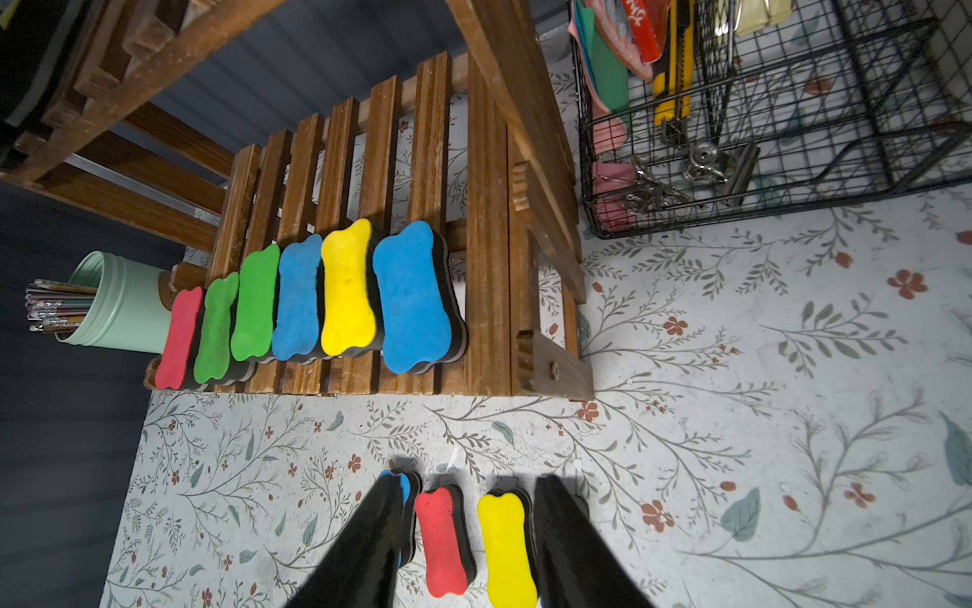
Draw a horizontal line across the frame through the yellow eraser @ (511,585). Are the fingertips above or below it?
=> above
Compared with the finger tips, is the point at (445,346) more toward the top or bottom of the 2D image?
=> top
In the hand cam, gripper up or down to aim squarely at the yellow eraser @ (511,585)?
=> down
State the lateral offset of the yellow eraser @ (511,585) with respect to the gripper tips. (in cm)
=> right 2.9 centimetres
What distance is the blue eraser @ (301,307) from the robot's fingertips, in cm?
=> 15.8 centimetres
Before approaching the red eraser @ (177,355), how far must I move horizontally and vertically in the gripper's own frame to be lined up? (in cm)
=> left 21.6 centimetres, down 6.0 centimetres
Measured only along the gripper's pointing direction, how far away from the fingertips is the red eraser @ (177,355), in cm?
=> 14.2 centimetres
